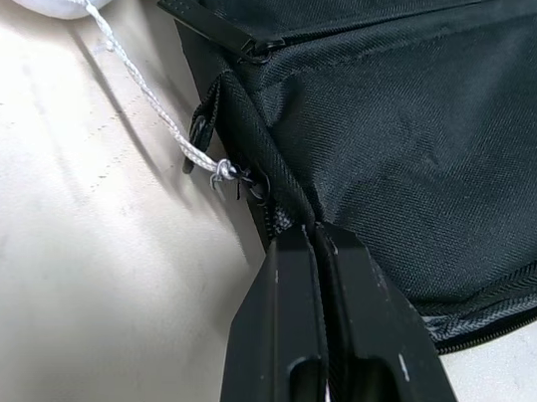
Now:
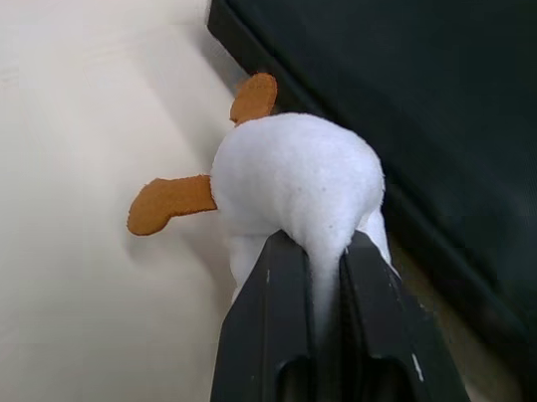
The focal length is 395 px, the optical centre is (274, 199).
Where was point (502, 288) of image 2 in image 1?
moved
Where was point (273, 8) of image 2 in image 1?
out of view
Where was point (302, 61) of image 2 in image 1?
out of view
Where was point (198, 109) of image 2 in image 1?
out of view
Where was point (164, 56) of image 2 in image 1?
out of view
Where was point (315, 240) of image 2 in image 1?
moved
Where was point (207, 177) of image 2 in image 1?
out of view
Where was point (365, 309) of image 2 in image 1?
on the gripper
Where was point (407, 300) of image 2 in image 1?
on the gripper
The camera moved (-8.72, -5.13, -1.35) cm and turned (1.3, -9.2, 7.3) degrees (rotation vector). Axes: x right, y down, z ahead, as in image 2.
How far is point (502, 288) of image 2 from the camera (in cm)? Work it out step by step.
Match in image 1: it moved, so can't triangulate
Depth by eye ≈ 10.8 cm
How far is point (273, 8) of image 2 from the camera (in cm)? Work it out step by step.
Match in image 1: out of view, so can't triangulate
Depth by eye ≈ 16.8 cm
